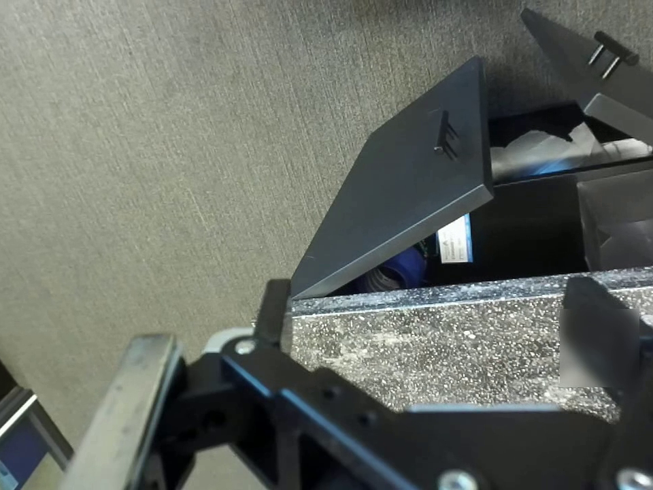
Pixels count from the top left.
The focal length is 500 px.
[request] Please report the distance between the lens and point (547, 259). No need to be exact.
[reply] 0.9 meters.
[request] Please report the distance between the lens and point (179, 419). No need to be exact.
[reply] 0.1 meters.
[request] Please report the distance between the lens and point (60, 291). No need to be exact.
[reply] 2.0 meters.
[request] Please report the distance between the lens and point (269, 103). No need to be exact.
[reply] 1.4 meters.
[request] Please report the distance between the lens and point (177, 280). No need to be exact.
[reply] 1.8 meters.
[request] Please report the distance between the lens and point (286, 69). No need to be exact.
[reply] 1.3 meters.
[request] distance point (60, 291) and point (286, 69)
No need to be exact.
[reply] 1.4 meters.
